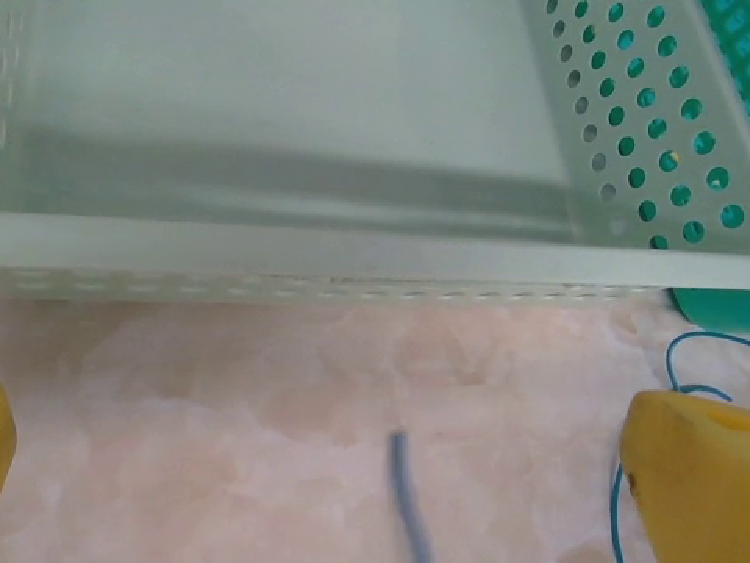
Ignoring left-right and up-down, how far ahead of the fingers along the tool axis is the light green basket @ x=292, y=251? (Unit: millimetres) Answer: 47 mm
